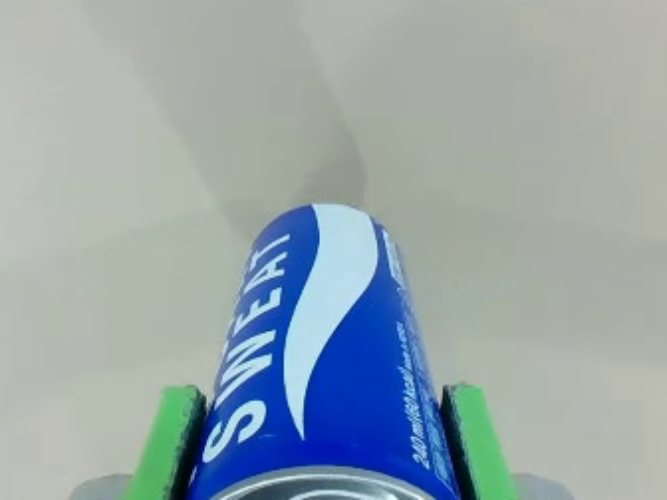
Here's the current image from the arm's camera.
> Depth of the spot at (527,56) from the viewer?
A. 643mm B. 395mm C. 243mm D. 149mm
C. 243mm
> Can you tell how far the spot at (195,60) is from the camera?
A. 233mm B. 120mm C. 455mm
A. 233mm
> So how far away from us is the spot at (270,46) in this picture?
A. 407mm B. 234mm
B. 234mm
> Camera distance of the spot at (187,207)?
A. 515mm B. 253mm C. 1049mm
B. 253mm
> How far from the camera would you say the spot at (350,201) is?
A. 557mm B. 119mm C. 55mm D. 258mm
D. 258mm
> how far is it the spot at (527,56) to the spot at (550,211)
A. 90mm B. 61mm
B. 61mm
